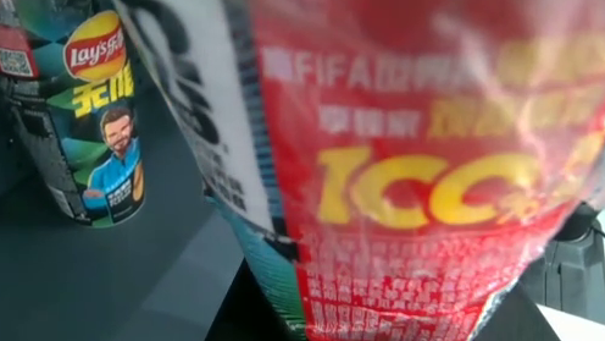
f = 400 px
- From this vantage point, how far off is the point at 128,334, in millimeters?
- Depth: 288 millimeters.
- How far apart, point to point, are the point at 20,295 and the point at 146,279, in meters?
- Roughly 0.084 meters.
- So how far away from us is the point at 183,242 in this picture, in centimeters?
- 35.1 centimeters, roughly.
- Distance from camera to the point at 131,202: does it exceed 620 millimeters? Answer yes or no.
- No.
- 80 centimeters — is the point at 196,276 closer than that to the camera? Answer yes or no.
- Yes.
